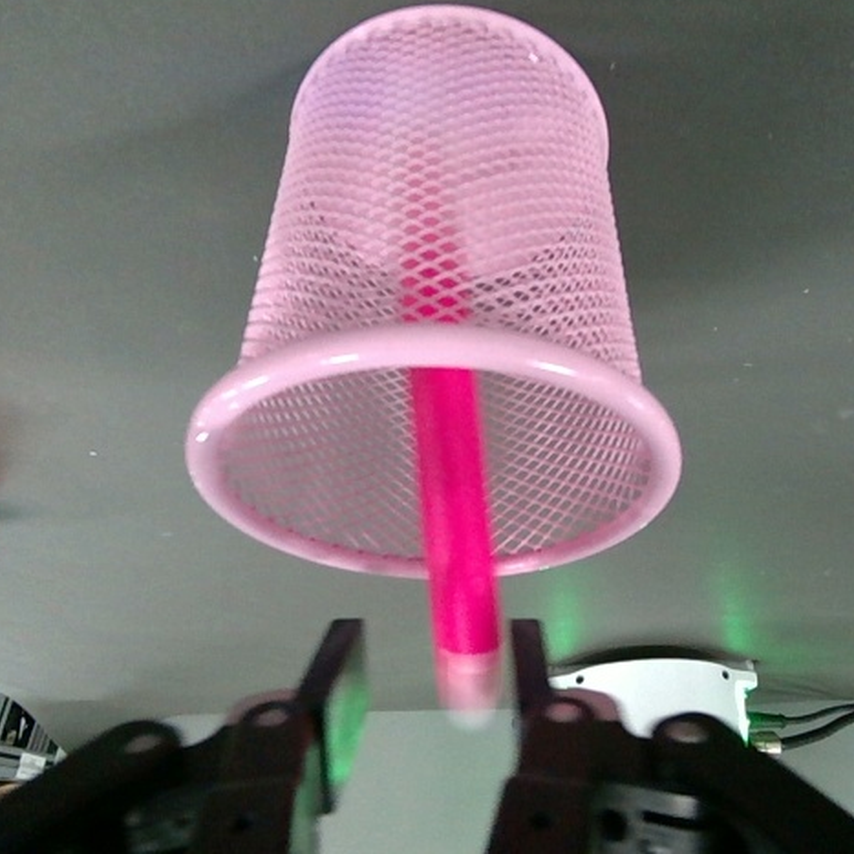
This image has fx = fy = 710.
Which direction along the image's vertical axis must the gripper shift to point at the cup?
up
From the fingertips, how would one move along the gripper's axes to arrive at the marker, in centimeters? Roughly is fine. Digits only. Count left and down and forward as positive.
[-1, -5, -3]
